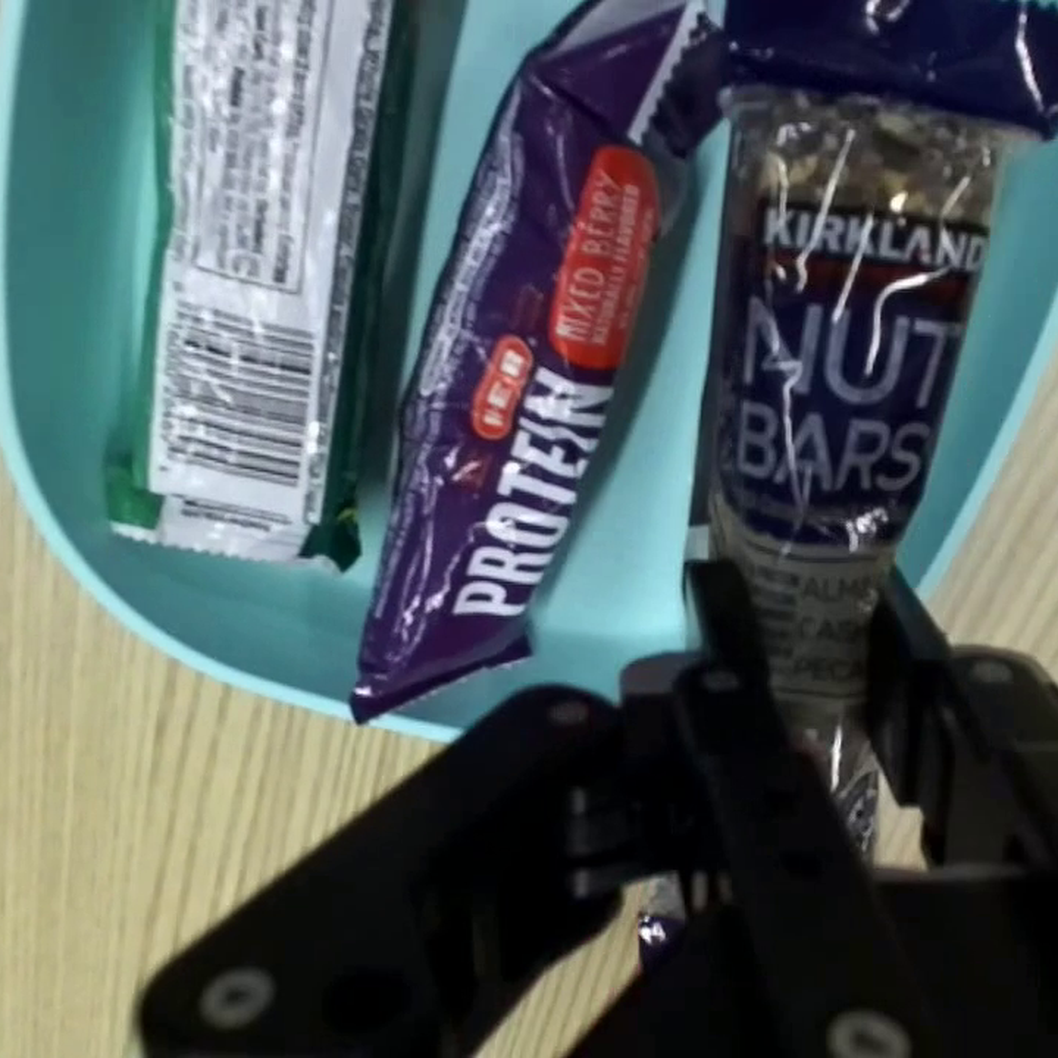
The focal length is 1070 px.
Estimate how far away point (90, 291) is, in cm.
20.6
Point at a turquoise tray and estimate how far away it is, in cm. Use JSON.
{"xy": [612, 588], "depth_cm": 24.8}
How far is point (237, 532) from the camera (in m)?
0.212
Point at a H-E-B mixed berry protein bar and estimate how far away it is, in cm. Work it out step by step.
Position in the image: (534, 368)
Opposite edges: (426, 326), (612, 390)
Size in the image = √((612 − 426)² + (390 − 326)²) = 197 px
True size ≈ 3.4 cm
Distance = focal length × true size / size in the image = 1070 × 3.4 / 197 = 18.5 cm
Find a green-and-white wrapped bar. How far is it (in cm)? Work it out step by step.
Position in the image: (252, 293)
Opposite edges: (156, 262), (378, 285)
Size in the image = √((378 − 156)² + (285 − 262)²) = 223 px
True size ≈ 3.7 cm
Distance = focal length × true size / size in the image = 1070 × 3.7 / 223 = 17.8 cm
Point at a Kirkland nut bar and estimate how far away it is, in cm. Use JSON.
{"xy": [841, 337], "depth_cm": 13.3}
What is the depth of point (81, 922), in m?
0.289
